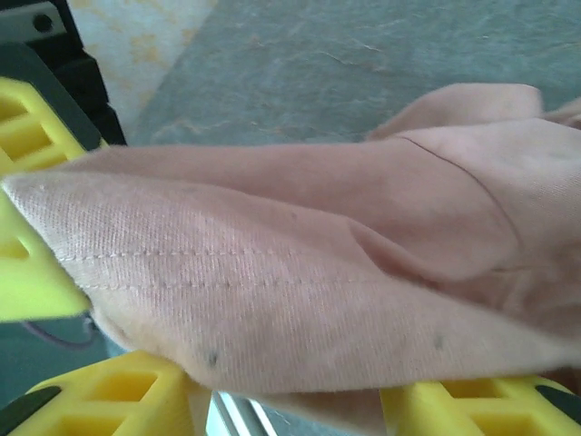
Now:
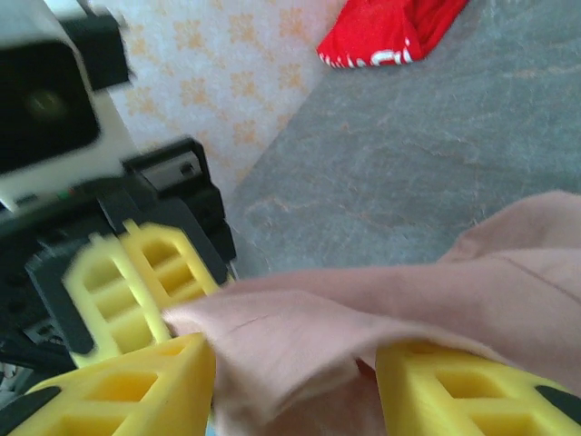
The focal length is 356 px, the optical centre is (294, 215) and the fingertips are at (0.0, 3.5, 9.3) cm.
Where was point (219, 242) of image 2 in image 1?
[101, 124]
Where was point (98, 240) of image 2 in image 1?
out of view
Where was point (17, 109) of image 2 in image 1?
out of view
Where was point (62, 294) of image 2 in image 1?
out of view
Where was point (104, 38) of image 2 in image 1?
out of view
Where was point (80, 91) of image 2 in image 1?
out of view
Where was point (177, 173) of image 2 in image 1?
[28, 27]
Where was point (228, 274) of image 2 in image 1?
[101, 140]
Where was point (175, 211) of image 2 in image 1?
[21, 61]
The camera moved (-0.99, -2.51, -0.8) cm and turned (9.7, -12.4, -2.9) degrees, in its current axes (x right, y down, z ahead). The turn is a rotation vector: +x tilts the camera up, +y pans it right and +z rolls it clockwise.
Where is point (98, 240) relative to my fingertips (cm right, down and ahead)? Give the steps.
In image 1: out of view, so can't triangulate
Depth by eye ≈ 11.5 cm
Right of the camera = (x − centre x) × depth / focal length = (98 − 294) × 11.5 / 356 = -6.3 cm
Down from the camera = (y − centre y) × depth / focal length = (240 − 215) × 11.5 / 356 = 0.8 cm
Offset = (right, down, depth) − fingertips = (-6.3, 0.8, 11.5) − (0.0, 3.5, 9.3) = (-6.3, -2.7, 2.2) cm
Would the fingertips close on that exact spot? no
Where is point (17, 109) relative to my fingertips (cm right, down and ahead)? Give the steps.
In image 1: out of view, so can't triangulate
Depth by eye ≈ 9.5 cm
Right of the camera = (x − centre x) × depth / focal length = (17 − 294) × 9.5 / 356 = -7.4 cm
Down from the camera = (y − centre y) × depth / focal length = (109 − 215) × 9.5 / 356 = -2.8 cm
Offset = (right, down, depth) − fingertips = (-7.4, -2.8, 9.5) − (0.0, 3.5, 9.3) = (-7.4, -6.3, 0.2) cm
Would the fingertips close on that exact spot? no
